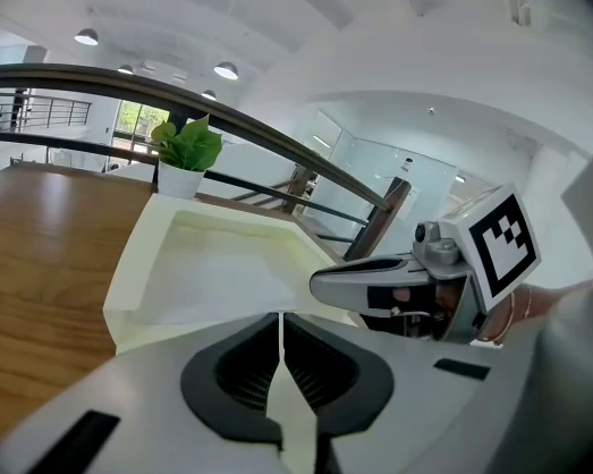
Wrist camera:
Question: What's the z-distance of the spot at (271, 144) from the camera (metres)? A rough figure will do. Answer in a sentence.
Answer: Along the camera's viewing axis, the spot at (271, 144) is 0.58 metres out.

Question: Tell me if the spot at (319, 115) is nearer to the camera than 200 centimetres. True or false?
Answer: False.

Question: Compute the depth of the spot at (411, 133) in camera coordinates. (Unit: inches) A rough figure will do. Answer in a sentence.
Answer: The distance from the camera to the spot at (411, 133) is 109 inches.

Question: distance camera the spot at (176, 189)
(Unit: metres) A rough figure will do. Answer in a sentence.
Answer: The z-distance from the camera to the spot at (176, 189) is 0.30 metres.

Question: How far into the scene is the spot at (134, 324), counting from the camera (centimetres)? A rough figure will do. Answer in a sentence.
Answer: The spot at (134, 324) has a depth from the camera of 11 centimetres.

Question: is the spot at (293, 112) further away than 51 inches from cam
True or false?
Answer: True.

